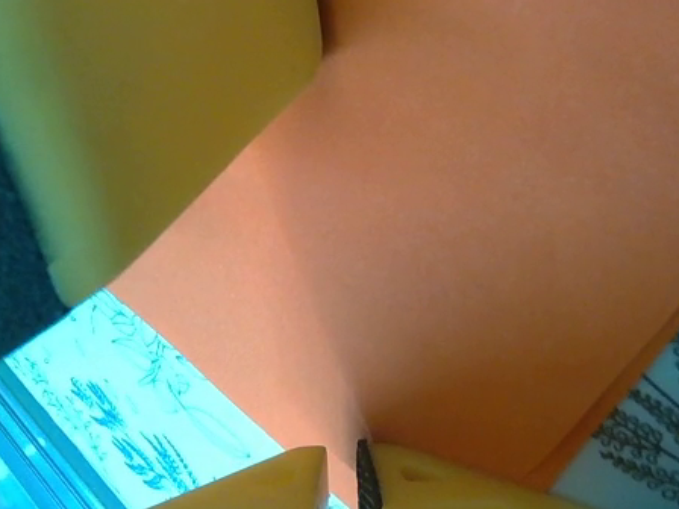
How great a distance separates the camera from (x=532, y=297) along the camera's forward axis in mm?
64

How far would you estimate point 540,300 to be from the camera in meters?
0.063

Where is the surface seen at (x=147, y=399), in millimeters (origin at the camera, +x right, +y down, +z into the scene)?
(-48, 36, 147)

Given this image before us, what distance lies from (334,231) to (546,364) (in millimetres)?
32

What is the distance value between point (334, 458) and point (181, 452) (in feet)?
0.198

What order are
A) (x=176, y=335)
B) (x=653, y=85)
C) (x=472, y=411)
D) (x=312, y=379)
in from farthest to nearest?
(x=176, y=335) → (x=312, y=379) → (x=472, y=411) → (x=653, y=85)

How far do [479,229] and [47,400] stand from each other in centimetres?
19.4

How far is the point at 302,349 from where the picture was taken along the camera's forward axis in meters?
0.095

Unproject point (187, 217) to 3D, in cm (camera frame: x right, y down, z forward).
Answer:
(-2.7, -0.7, 10.3)

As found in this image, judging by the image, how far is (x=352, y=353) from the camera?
87 mm

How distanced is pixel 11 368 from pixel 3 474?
0.134 metres

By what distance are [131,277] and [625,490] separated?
101mm

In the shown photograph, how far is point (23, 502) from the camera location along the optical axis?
1.034ft

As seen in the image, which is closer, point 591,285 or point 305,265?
point 591,285

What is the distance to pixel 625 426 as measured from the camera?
62 mm

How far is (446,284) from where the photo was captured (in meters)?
0.071

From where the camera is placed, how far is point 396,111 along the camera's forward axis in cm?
6.6

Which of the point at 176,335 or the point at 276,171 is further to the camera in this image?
the point at 176,335

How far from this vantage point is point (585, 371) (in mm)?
63

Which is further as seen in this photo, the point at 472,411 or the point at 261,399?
the point at 261,399

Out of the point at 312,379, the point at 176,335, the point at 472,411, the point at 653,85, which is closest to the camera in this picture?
the point at 653,85

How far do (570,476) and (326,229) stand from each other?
43 millimetres

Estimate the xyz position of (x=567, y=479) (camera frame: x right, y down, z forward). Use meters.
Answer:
(0.027, 0.027, 0.070)
